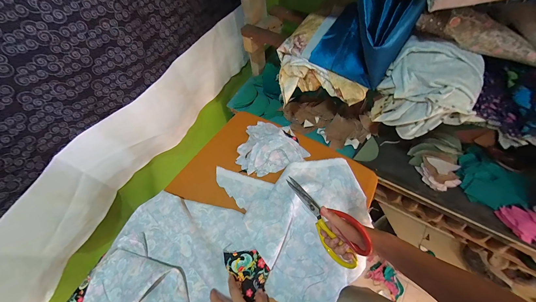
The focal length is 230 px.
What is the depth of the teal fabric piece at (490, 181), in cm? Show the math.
Edges: (459, 158), (532, 205)
Real size ≈ 25.2 cm
Apparent size = √((532 − 459)² + (205 − 158)²) = 87 px
Distance from the camera = focal length × real size ÷ apparent size = 230 × 25.2 ÷ 87 = 66.6 cm
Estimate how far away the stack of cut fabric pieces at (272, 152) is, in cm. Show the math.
Edges: (237, 153), (309, 153)
Real size ≈ 20.9 cm
Apparent size = 309 − 237 = 72 px
Distance from the camera = focal length × real size ÷ apparent size = 230 × 20.9 ÷ 72 = 66.8 cm
